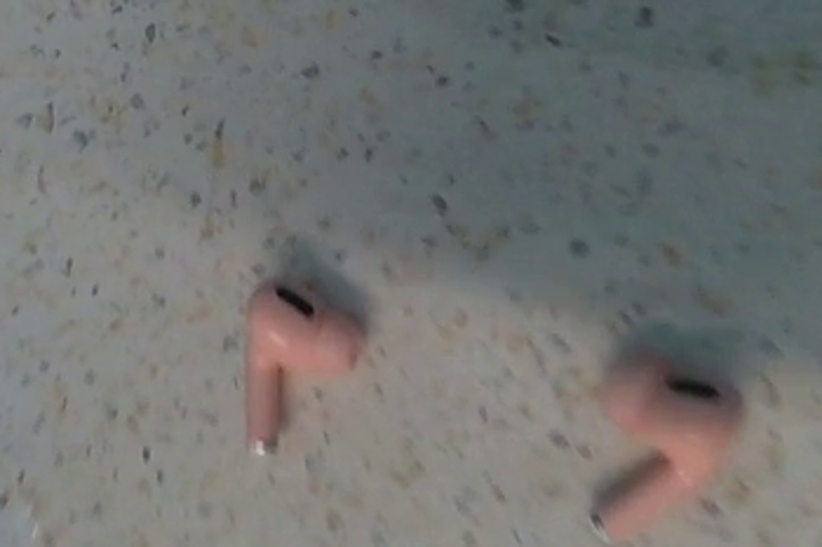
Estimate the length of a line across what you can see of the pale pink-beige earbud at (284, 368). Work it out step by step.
Actual size ≈ 2.0 cm
Endpoints: (247, 368), (351, 368)
Size in the image = 351 − 247 = 104 px
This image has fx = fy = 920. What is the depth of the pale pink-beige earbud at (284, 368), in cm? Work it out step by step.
Depth = focal length × actual size / size in the image = 920 × 2.0 / 104 = 17.7 cm
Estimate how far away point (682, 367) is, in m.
0.153
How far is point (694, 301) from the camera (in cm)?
15.3
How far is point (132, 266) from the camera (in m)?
0.187
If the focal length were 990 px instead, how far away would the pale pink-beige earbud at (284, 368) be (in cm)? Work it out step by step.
Depth = focal length × actual size / size in the image = 990 × 2.0 / 104 = 19.0 cm
